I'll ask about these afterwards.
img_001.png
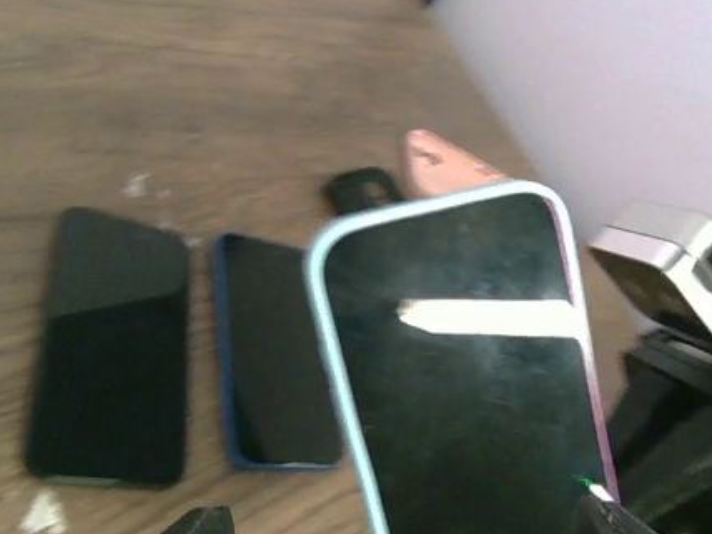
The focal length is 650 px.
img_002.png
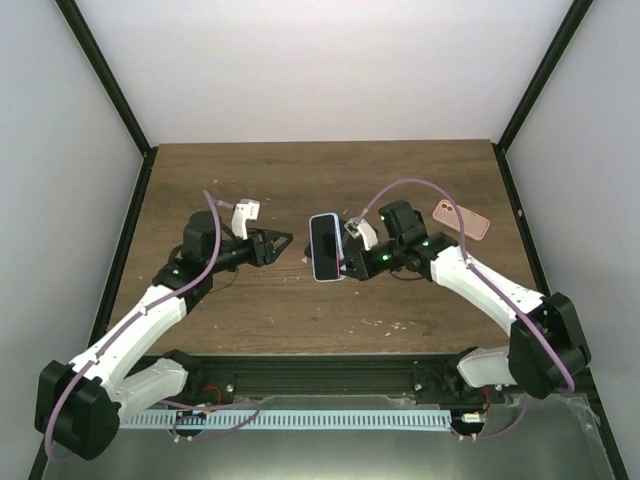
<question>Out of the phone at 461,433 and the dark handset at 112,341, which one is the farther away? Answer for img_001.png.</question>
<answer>the dark handset</answer>
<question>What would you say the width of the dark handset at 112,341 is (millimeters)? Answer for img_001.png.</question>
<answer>69 millimeters</answer>
